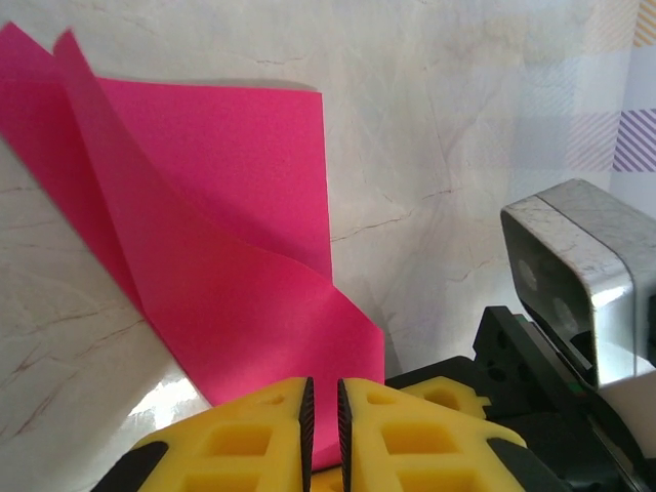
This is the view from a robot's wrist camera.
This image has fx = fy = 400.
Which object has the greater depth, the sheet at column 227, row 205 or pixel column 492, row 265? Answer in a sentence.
Of the sheet at column 227, row 205 and pixel column 492, row 265, the one with the larger depth is pixel column 492, row 265.
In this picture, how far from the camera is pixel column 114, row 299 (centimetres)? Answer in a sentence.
The estimated depth of pixel column 114, row 299 from the camera is 8 cm.
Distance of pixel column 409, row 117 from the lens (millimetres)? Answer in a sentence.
From the viewpoint of this photo, pixel column 409, row 117 is 158 mm away.
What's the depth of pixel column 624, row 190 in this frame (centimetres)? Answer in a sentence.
From where the picture was taken, pixel column 624, row 190 is about 57 cm away.
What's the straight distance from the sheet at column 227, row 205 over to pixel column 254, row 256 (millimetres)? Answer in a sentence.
The distance from the sheet at column 227, row 205 to pixel column 254, row 256 is 16 mm.
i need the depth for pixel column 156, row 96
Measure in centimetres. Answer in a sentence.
From the viewpoint of this photo, pixel column 156, row 96 is 9 cm away.
